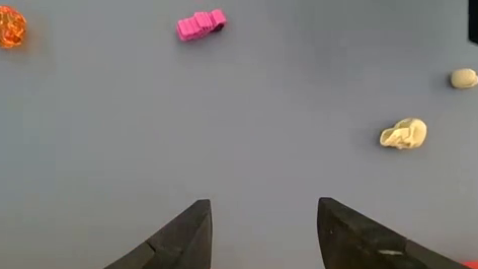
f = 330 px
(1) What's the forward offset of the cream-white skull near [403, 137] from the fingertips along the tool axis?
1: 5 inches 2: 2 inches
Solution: 1: 5 inches
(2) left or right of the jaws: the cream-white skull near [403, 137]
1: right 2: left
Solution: 1: right
